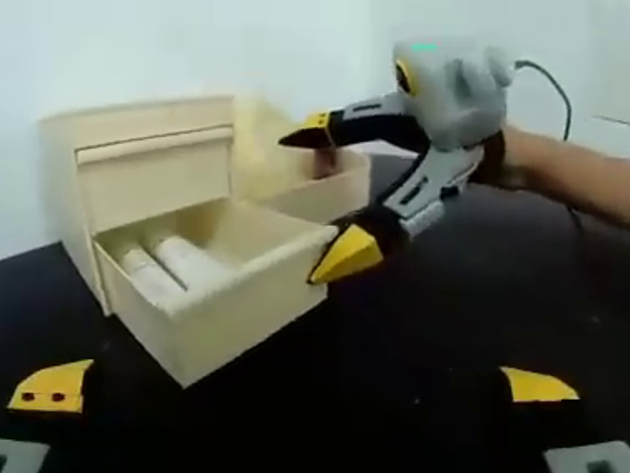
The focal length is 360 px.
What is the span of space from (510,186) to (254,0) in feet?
1.564

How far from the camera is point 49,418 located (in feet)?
0.203

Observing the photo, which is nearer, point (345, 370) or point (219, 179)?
point (345, 370)

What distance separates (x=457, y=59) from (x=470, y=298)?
174 millimetres

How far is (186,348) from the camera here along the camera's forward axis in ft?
0.519

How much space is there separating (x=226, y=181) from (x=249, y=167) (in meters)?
0.122

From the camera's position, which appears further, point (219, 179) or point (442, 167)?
point (219, 179)

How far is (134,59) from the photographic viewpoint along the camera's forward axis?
1.189ft

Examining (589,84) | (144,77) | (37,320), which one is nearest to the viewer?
(37,320)

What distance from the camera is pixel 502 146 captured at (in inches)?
9.02

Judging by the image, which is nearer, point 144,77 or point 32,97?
point 32,97

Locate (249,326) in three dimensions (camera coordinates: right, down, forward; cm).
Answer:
(-3.6, 5.1, 19.2)

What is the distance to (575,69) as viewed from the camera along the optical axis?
0.495m

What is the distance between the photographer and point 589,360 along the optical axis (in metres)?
0.169

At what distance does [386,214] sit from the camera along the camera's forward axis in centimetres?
22.2

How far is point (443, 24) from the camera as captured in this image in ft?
2.076

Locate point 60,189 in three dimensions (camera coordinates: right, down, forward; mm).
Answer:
(-213, -36, 240)

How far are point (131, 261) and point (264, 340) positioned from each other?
0.120 metres

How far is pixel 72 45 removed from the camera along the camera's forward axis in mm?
292

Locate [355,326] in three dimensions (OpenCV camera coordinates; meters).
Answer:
(0.027, 0.060, 0.228)

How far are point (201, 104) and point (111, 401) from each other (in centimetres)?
21.0

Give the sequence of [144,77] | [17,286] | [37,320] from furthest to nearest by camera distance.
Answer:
[144,77] > [17,286] > [37,320]

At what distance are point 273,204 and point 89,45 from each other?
297mm
